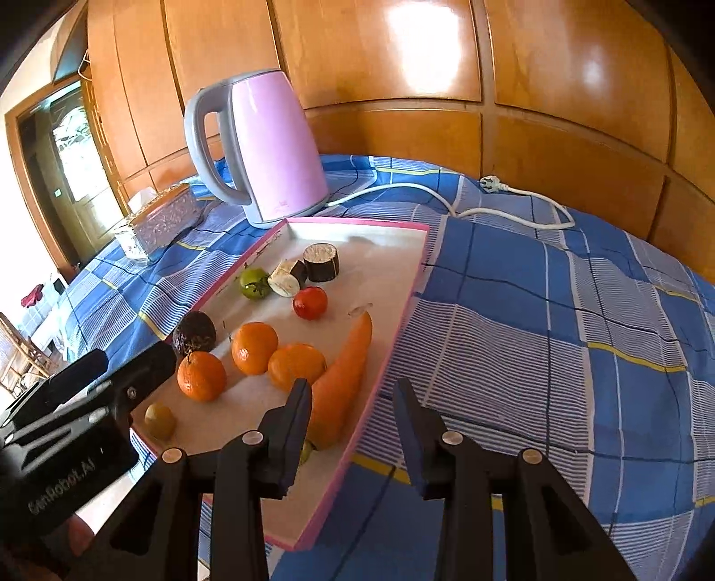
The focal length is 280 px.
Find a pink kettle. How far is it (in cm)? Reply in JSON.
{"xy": [267, 138], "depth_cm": 29.8}
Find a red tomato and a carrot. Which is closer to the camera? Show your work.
Red tomato: at (311, 301), depth ≈ 22.8 cm
Carrot: at (336, 388), depth ≈ 15.9 cm
Depths: 15.9 < 22.8
Closer: carrot
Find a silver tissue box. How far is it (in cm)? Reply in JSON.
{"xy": [150, 229], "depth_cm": 39.0}
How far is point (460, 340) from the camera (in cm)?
20.5
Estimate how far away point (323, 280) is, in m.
0.268
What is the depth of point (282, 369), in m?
0.171
